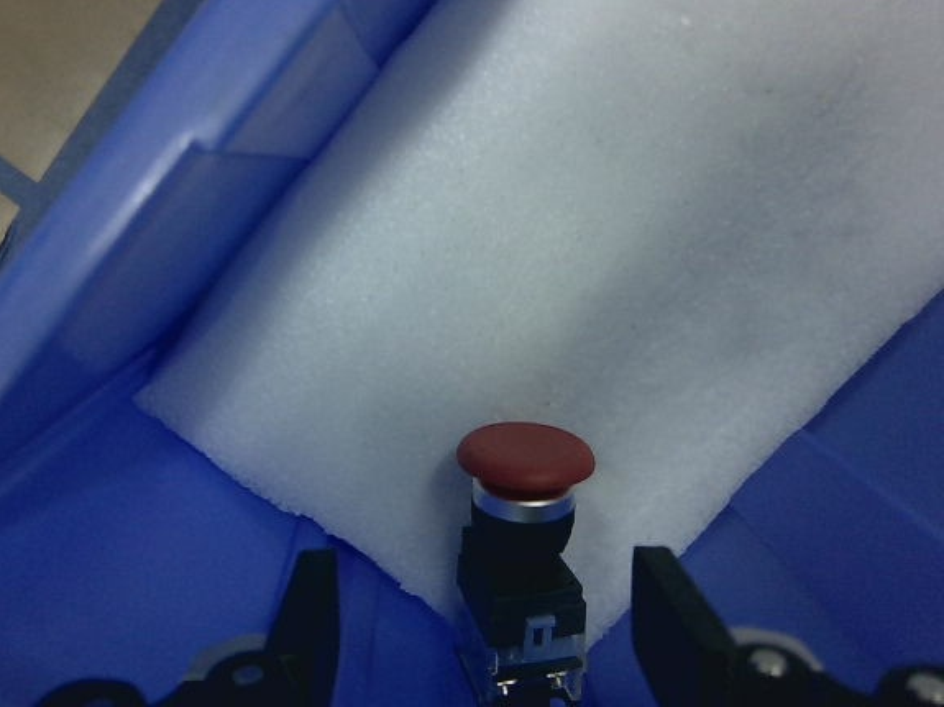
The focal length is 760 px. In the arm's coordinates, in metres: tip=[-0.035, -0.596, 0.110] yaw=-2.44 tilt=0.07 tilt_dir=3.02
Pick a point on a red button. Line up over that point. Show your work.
Red button: at (522, 461)
Spot straight below the gripper: (453, 459)
Offset right in the image ≈ 0.017 m
Offset up in the image ≈ 0.009 m
Image right, in the arm's axes = (cos(yaw), sin(yaw)) = (cos(-2.44), sin(-2.44)) = (-0.764, -0.645)
Image up, in the arm's axes = (-sin(yaw), cos(yaw)) = (0.645, -0.764)
Move = offset right · image right + offset up · image up = 0.017 · (-0.764, -0.645) + 0.009 · (0.645, -0.764) = (-0.007, -0.018) m
Target = tip + move = (-0.035, -0.596) + (-0.007, -0.018) = (-0.042, -0.614) m
Distance to move = √((-0.007)² + (-0.018)²) = 0.019 m
Lined up before the move (within 0.02 m)? 0.019 < 0.02, so yes
